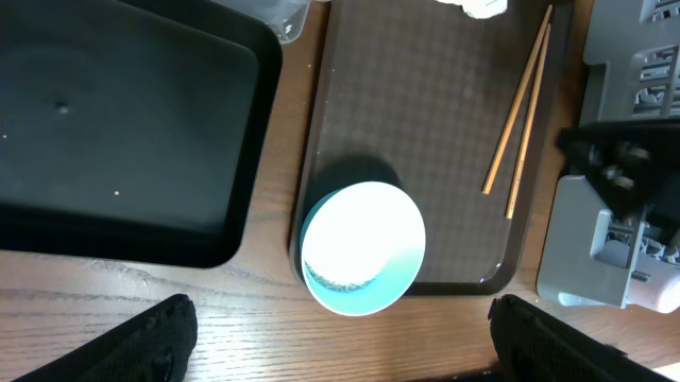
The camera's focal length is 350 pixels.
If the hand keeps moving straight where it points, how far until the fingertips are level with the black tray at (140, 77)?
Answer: 19.3 cm.
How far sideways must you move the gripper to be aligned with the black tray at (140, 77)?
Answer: For the black tray at (140, 77): 14.9 cm left.
